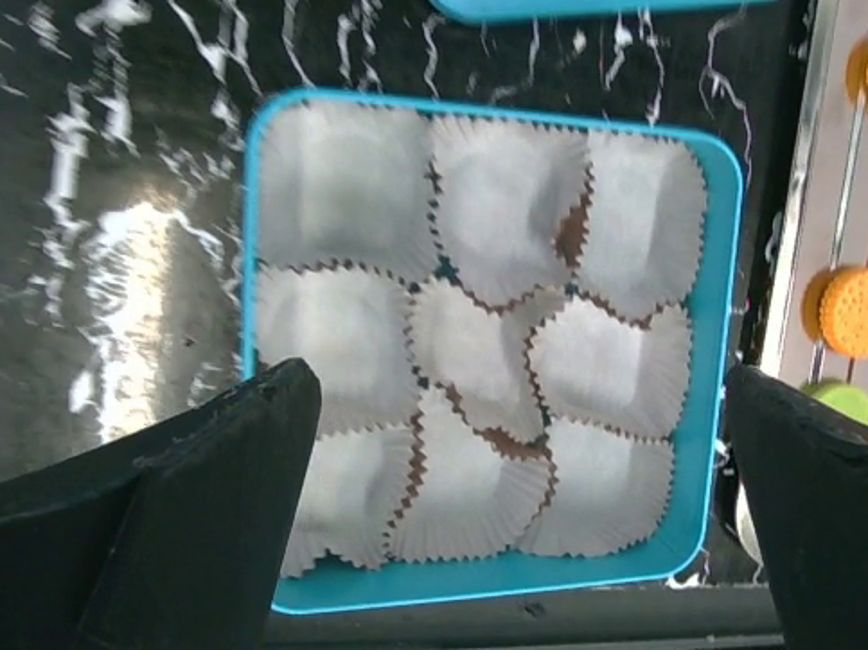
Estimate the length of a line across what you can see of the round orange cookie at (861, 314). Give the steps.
Actual span ≈ 4.7 cm
Opposite edges: (861, 268), (861, 358)
Span in the image = 358 - 268 = 90 px
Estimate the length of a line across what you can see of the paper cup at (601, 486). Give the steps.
Actual span ≈ 5.5 cm
Opposite edges: (585, 555), (614, 433)
Span in the image = sqrt((614 - 585)^2 + (555 - 433)^2) = 125 px
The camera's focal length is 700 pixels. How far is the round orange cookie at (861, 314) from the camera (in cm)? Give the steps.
Depth = focal length * actual span / span in the image = 700 * 4.7 / 90 = 36.6 cm
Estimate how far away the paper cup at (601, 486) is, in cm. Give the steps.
Depth = focal length * actual span / span in the image = 700 * 5.5 / 125 = 30.8 cm
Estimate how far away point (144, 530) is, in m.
0.082
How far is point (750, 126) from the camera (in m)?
0.339
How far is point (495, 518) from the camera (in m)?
0.296
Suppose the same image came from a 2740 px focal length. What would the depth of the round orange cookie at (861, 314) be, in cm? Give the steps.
Depth = focal length * actual span / span in the image = 2740 * 4.7 / 90 = 143.1 cm
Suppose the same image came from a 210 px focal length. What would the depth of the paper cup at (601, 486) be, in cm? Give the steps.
Depth = focal length * actual span / span in the image = 210 * 5.5 / 125 = 9.2 cm
